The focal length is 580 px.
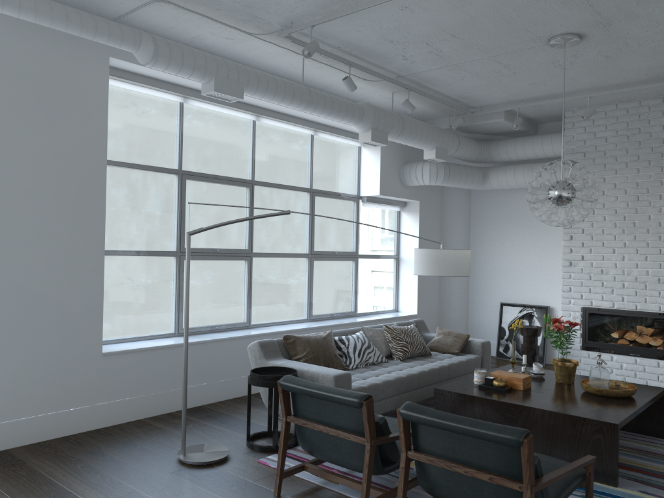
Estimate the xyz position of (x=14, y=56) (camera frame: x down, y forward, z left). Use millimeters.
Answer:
(-1344, 4020, 2219)

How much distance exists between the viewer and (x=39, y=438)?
164 inches

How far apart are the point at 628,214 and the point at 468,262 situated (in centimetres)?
325

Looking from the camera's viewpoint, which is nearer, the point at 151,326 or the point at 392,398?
the point at 392,398

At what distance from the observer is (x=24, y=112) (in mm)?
4076

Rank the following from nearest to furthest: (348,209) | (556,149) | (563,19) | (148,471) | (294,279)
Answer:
1. (148,471)
2. (563,19)
3. (556,149)
4. (294,279)
5. (348,209)

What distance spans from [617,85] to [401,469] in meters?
4.95

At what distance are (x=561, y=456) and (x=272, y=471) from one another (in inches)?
74.5

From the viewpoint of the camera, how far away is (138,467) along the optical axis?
373 centimetres

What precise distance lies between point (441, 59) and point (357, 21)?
3.87 ft

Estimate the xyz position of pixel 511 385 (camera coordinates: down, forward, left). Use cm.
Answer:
(105, 442, -138)

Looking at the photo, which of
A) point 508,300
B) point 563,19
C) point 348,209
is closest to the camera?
point 563,19

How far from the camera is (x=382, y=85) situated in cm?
618

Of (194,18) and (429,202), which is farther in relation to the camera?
(429,202)

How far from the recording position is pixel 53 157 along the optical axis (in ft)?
13.9

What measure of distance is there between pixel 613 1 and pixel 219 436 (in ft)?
14.0

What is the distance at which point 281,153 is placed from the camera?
25.7m

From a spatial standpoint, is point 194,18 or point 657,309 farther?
point 657,309

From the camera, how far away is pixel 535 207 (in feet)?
16.2

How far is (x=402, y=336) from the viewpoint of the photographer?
5586mm

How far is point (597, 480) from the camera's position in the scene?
11.9ft

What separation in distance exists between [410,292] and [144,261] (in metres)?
13.5

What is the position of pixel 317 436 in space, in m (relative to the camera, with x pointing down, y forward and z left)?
(1.07, 3.28, 0.08)
